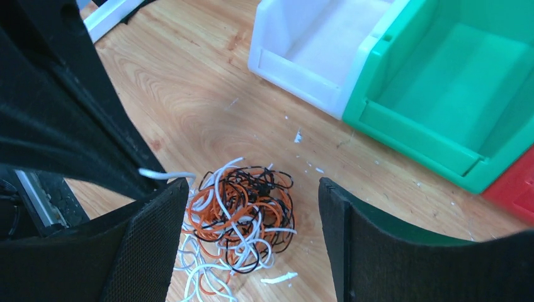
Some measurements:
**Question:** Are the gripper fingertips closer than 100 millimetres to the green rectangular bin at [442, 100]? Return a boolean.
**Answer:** false

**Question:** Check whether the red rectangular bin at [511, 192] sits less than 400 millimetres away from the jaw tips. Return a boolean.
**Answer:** true

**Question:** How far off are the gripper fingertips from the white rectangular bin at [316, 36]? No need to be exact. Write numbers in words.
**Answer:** two hundred forty-seven millimetres

